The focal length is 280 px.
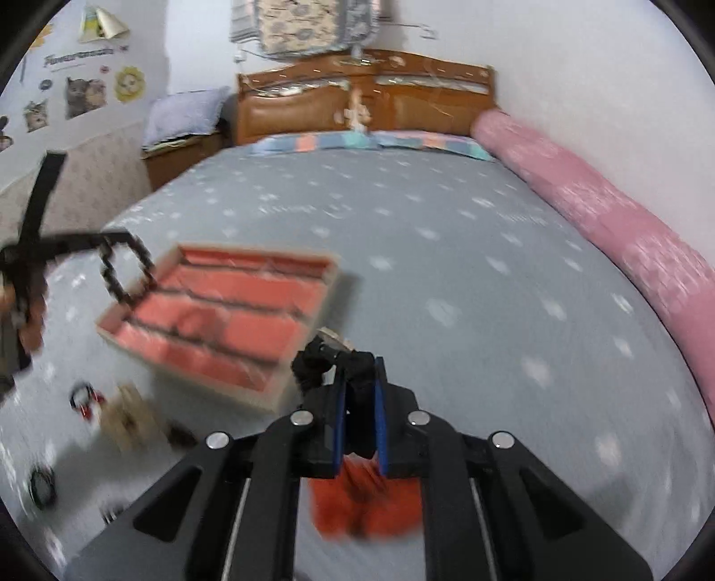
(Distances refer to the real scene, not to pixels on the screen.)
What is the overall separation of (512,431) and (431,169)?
96.2cm

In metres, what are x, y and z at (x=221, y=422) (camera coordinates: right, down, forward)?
(-0.133, 0.125, 0.223)

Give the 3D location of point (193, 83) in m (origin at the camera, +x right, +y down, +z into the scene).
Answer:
(-1.307, -1.664, 1.406)

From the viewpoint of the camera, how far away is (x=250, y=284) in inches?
15.32

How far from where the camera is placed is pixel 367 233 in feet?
1.692

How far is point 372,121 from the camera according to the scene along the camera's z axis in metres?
1.502

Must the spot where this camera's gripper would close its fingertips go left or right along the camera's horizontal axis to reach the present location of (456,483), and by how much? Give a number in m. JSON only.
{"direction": "right", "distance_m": 0.020}

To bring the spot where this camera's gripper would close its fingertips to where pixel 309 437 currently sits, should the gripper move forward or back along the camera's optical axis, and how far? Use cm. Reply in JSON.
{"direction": "back", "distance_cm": 6.0}

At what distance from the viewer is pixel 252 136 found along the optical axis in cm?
156.2

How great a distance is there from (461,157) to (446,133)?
1.377 ft

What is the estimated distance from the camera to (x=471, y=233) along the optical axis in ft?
1.704

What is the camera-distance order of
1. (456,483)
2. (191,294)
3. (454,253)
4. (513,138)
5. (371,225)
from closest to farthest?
1. (456,483)
2. (191,294)
3. (454,253)
4. (371,225)
5. (513,138)

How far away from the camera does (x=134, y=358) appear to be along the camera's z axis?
0.264m

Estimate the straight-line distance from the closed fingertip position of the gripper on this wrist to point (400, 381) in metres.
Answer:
0.151

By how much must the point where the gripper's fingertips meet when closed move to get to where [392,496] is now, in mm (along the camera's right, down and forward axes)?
(22, 101, 19)

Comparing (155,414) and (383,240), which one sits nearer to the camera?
(155,414)

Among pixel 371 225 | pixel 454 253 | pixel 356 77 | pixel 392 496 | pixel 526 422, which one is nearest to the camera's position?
pixel 392 496

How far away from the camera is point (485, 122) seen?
125.2 cm

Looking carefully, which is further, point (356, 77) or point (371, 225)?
point (356, 77)

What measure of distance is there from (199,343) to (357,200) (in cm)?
51.0

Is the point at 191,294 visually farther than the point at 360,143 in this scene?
No

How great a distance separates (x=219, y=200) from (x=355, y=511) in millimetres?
829

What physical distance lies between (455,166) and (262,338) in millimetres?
1072

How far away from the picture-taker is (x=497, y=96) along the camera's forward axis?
134.4 cm

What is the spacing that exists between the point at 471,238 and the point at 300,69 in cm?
179.0

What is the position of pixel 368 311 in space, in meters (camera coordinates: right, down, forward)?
(0.013, 0.023, 0.348)

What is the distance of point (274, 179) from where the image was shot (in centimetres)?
85.5
